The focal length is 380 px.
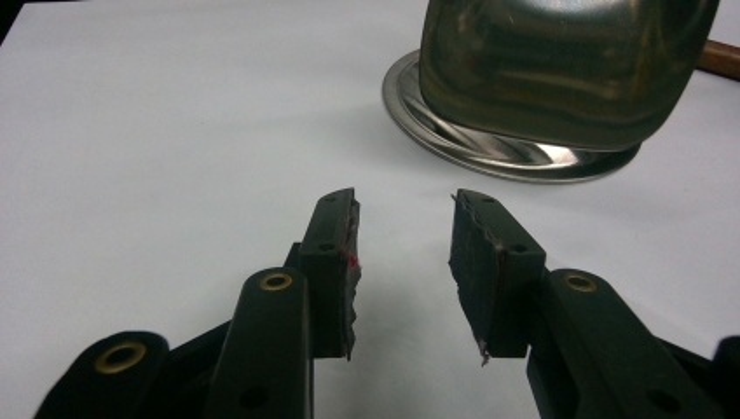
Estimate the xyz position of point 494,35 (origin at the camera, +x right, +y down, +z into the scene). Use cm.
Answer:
(4.7, -6.6, 14.2)

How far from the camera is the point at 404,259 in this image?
0.489 feet

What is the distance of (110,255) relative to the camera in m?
0.144

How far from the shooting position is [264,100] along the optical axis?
220 mm

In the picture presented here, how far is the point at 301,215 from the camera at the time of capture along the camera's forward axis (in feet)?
0.530

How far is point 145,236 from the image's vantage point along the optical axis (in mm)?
151

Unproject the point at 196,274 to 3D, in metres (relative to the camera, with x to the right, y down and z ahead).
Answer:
(-0.064, 0.024, 0.140)

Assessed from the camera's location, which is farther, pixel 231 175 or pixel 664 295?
pixel 231 175

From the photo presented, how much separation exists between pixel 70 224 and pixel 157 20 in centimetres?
20.7

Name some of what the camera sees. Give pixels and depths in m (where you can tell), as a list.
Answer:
- steel stand (524,157): 0.186 m
- ladle (559,70)

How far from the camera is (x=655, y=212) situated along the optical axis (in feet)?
0.564

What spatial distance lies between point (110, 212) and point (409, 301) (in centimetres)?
12.9

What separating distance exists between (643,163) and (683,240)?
51 millimetres

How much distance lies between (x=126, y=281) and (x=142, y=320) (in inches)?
0.73

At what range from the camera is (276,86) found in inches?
9.09

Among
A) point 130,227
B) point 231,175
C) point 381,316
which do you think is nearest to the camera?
point 381,316

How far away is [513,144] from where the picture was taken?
0.630 feet

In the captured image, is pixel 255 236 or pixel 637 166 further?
pixel 637 166
